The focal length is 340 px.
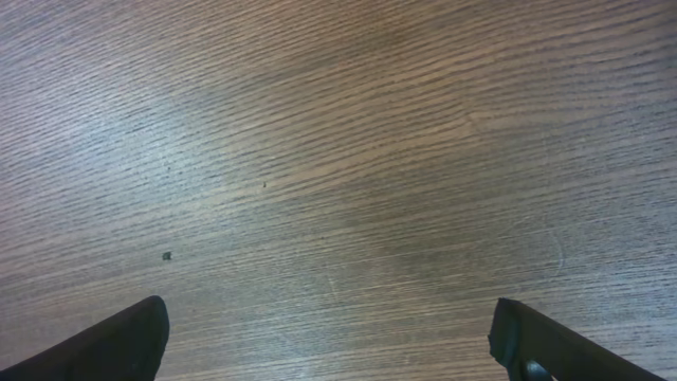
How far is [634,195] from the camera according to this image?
139 millimetres

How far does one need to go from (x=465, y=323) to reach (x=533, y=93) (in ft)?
0.346

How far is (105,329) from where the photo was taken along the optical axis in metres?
0.071

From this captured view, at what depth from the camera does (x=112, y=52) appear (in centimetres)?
15.9

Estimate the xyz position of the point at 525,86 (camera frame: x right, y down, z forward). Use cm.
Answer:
(7.6, -4.1, 13.7)

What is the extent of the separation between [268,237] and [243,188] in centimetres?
2.6

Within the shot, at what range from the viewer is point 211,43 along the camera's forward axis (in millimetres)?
152

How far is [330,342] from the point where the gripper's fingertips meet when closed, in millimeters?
89

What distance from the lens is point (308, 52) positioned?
0.481ft

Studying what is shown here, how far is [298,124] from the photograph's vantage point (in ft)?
0.503

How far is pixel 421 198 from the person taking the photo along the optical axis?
15.2cm

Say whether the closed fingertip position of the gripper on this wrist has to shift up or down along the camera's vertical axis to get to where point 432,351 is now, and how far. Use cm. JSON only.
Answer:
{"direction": "down", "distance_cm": 4.4}

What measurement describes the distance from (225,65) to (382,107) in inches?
2.85

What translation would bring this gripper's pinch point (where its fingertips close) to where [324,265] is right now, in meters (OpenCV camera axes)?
(-0.005, 0.001, 0.070)

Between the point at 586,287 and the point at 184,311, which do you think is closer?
the point at 586,287

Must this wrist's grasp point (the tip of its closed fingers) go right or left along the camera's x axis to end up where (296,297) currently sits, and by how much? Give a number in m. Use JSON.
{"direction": "left", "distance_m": 0.019}

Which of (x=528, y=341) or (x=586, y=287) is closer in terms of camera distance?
(x=528, y=341)

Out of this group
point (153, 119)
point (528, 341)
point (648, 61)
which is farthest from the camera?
point (153, 119)

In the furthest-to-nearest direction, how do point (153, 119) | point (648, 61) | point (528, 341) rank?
point (153, 119) > point (648, 61) > point (528, 341)

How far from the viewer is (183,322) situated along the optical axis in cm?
18.4

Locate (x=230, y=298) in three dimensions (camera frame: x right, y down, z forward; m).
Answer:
(-0.054, 0.056, 0.177)

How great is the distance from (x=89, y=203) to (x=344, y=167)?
13.6 cm

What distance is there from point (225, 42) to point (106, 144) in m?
0.080

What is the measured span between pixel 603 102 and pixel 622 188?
1.44 inches

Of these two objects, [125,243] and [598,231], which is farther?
[125,243]

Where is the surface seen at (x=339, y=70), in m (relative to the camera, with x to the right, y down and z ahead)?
(0.002, -0.051, 0.146)

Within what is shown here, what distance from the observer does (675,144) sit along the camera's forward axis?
133 mm
